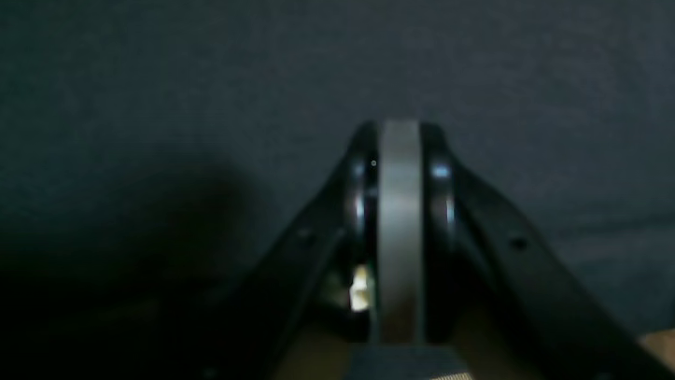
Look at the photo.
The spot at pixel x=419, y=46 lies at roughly 20.8 centimeters from the camera.
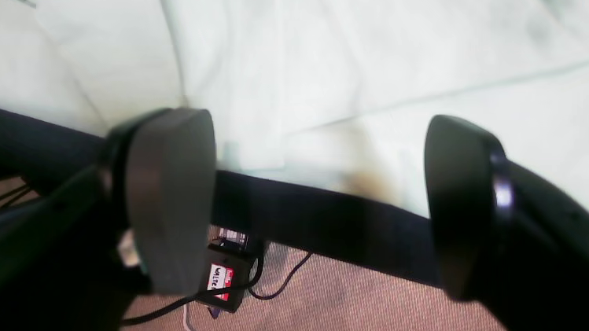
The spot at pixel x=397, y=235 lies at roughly 17.0 centimeters from the camera.
